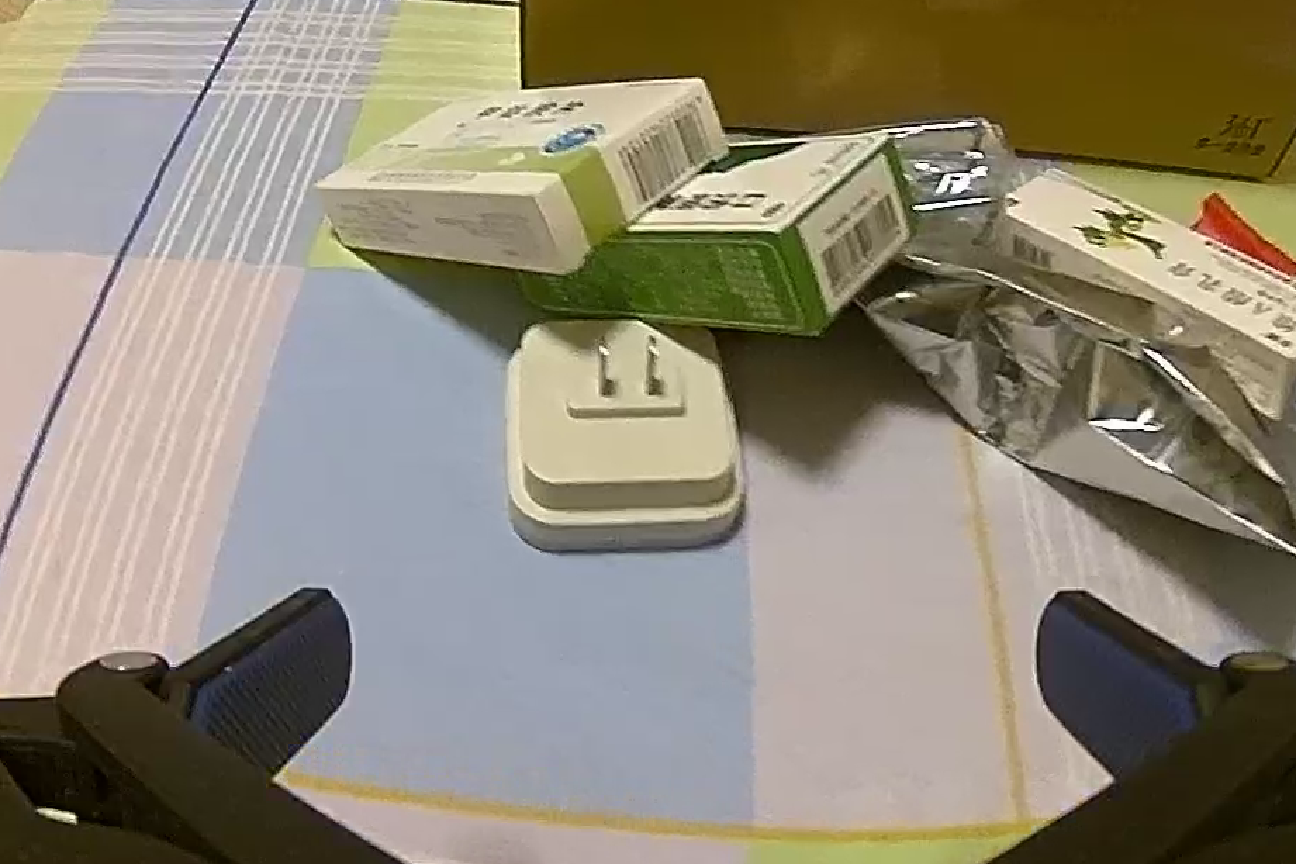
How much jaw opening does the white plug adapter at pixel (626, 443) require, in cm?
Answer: 6.3 cm.
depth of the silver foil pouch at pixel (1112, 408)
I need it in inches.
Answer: 11.1 in.
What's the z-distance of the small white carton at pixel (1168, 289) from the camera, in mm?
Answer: 305 mm.
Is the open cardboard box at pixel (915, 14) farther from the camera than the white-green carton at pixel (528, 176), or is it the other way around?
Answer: The open cardboard box.
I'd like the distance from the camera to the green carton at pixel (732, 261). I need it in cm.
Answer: 25.9 cm.
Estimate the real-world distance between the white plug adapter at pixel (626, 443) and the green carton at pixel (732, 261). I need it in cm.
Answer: 5.6 cm.
